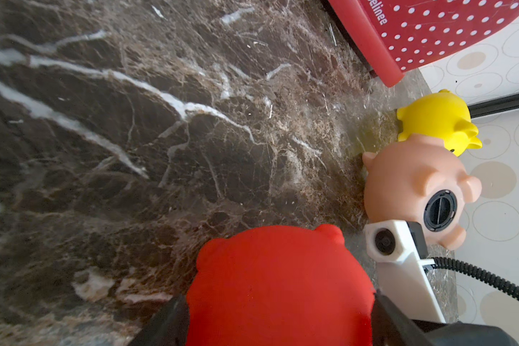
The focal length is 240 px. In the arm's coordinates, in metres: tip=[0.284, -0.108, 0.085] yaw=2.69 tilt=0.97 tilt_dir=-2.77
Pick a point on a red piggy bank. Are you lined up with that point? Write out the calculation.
Red piggy bank: at (280, 297)
Going straight down, the gripper lands at: (270, 306)
Offset right in the picture ~ 0.005 m
Offset up in the picture ~ 0.004 m
Picture right, in the arm's axes = (cos(yaw), sin(yaw)) = (cos(2.69), sin(2.69)) = (-0.900, 0.436)
Picture up, in the arm's axes = (-sin(yaw), cos(yaw)) = (-0.436, -0.900)
Move = offset right * picture right + offset up * picture up = 0.005 * (-0.900, 0.436) + 0.004 * (-0.436, -0.900) = (-0.006, -0.001) m
Goal = tip + move = (0.284, -0.108) + (-0.006, -0.001) = (0.278, -0.109) m
Length of the move = sqrt((-0.006)**2 + (-0.001)**2) = 0.006 m
Lined up (within 0.02 m)? 0.006 < 0.02, so yes
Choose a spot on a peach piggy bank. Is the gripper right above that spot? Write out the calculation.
Peach piggy bank: at (421, 187)
Going straight down, the gripper lands at: (270, 306)
Offset right in the picture ~ 0.198 m
Offset up in the picture ~ 0.062 m
Picture right, in the arm's axes = (cos(yaw), sin(yaw)) = (cos(2.69), sin(2.69)) = (-0.900, 0.436)
Picture up, in the arm's axes = (-sin(yaw), cos(yaw)) = (-0.436, -0.900)
Move = offset right * picture right + offset up * picture up = 0.198 * (-0.900, 0.436) + 0.062 * (-0.436, -0.900) = (-0.205, 0.031) m
Goal = tip + move = (0.284, -0.108) + (-0.205, 0.031) = (0.079, -0.077) m
Length of the move = sqrt((-0.205)**2 + 0.031**2) = 0.207 m
Lined up (within 0.02 m)? 0.207 >= 0.02, so no
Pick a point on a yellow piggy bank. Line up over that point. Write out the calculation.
Yellow piggy bank: at (437, 115)
Going straight down, the gripper lands at: (270, 306)
Offset right in the picture ~ 0.373 m
Offset up in the picture ~ 0.188 m
Picture right, in the arm's axes = (cos(yaw), sin(yaw)) = (cos(2.69), sin(2.69)) = (-0.900, 0.436)
Picture up, in the arm's axes = (-sin(yaw), cos(yaw)) = (-0.436, -0.900)
Move = offset right * picture right + offset up * picture up = 0.373 * (-0.900, 0.436) + 0.188 * (-0.436, -0.900) = (-0.418, -0.007) m
Goal = tip + move = (0.284, -0.108) + (-0.418, -0.007) = (-0.134, -0.115) m
Length of the move = sqrt((-0.418)**2 + (-0.007)**2) = 0.418 m
Already lined up (within 0.02 m)? 0.418 >= 0.02, so no
